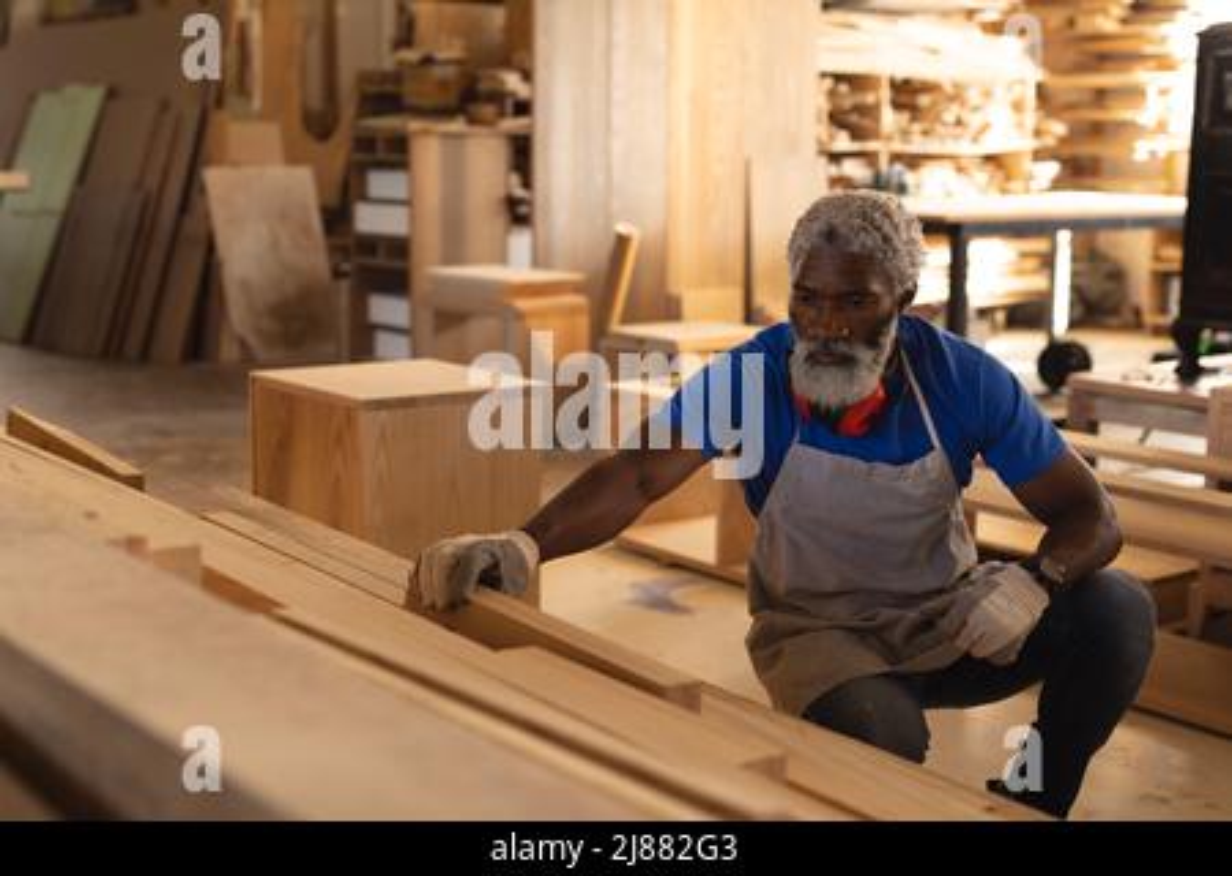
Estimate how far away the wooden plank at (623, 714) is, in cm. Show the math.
Edges: (497, 658), (781, 778)
Actual span ~ 35.0 cm
Apparent span = sqrt((781 - 497)**2 + (778 - 658)**2) = 308 px
Focal length ~ 1760 px
Depth = focal length * actual span / apparent span = 1760 * 35.0 / 308 = 200.0 cm
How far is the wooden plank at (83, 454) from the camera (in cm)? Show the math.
Edges: (5, 418), (145, 479)
Actual span ~ 32.1 cm
Apparent span = sqrt((145 - 5)**2 + (479 - 418)**2) = 153 px
Depth = focal length * actual span / apparent span = 1760 * 32.1 / 153 = 369.3 cm
